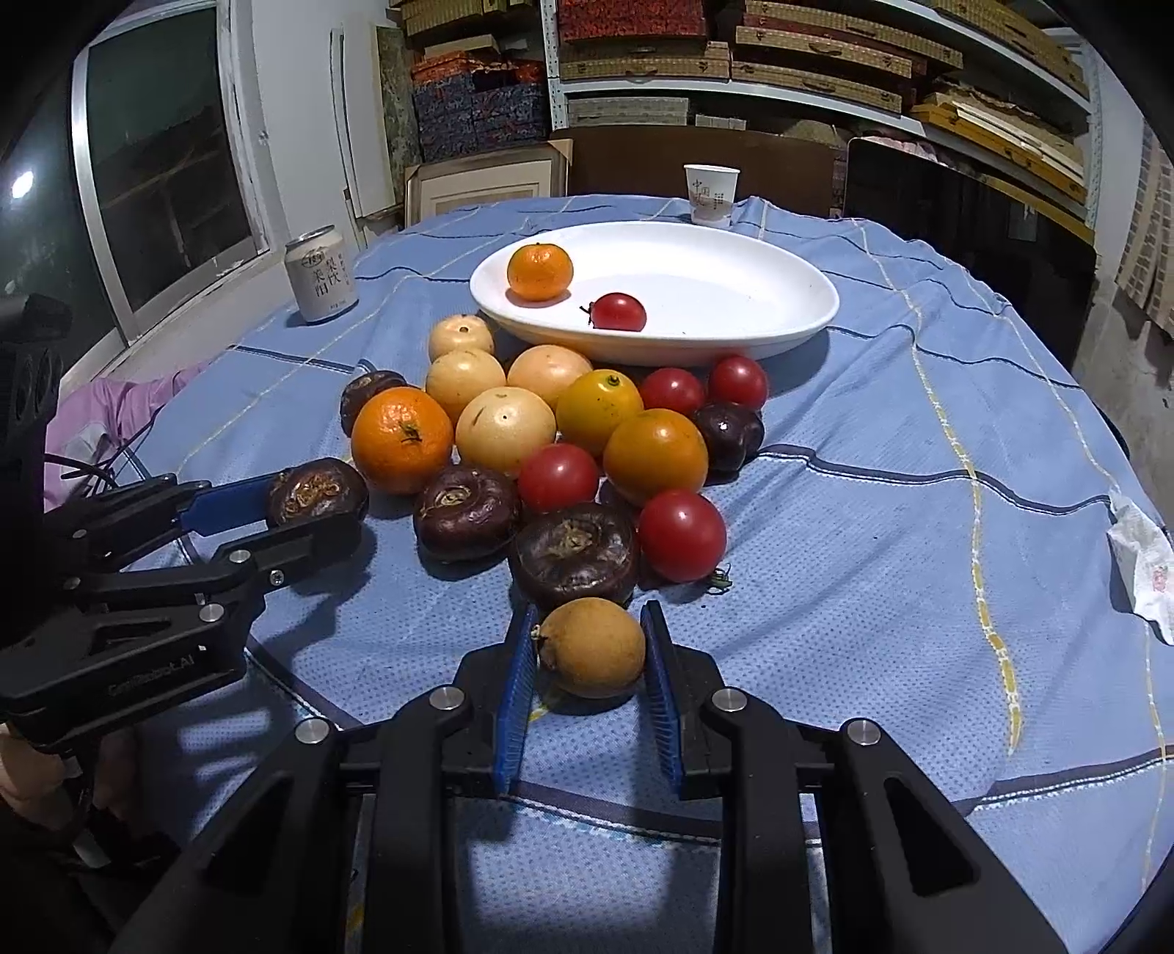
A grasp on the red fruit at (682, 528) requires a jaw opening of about 1.1 inches.
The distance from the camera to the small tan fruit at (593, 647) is 4.1 inches.
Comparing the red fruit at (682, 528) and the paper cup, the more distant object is the paper cup.
